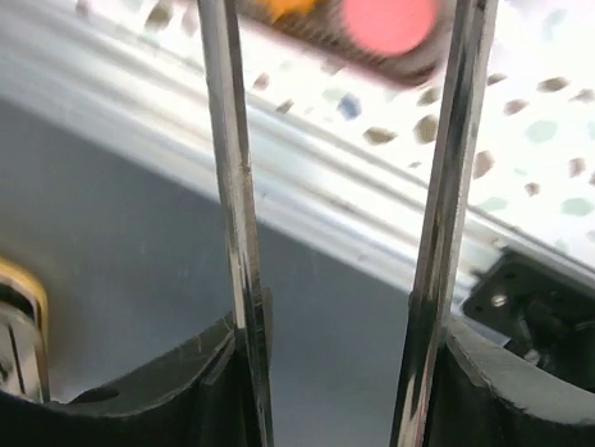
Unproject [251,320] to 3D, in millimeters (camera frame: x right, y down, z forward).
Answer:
(-10, 22, 117)

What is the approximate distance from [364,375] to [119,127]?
0.30m

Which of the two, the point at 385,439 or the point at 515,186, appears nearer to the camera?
the point at 515,186

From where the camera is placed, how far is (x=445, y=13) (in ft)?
0.81

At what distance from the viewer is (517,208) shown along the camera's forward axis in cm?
31.5

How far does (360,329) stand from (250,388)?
32.8 cm

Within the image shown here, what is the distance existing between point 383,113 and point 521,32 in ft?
0.29

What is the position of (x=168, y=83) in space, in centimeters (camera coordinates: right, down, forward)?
(-8.4, -9.2, 34.4)

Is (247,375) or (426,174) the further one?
(426,174)

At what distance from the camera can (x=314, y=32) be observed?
0.25 m

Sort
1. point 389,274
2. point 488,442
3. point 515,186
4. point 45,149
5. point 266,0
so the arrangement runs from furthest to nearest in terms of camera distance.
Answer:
1. point 45,149
2. point 389,274
3. point 515,186
4. point 266,0
5. point 488,442

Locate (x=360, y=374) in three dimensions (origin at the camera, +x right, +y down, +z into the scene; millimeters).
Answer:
(59, 142, 465)

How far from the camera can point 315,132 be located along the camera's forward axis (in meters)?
0.33

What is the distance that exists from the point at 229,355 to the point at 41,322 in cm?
52.3

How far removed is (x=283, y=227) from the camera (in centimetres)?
38.4

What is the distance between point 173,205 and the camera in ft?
1.33

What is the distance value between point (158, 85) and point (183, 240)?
0.434 feet

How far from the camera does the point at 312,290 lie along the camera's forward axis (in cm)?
41.5

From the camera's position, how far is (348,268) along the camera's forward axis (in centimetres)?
38.8

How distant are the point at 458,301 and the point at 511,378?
308 millimetres

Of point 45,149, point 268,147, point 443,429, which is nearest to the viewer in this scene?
point 443,429

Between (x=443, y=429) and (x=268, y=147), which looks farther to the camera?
(x=268, y=147)

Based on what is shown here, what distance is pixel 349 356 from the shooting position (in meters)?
0.45
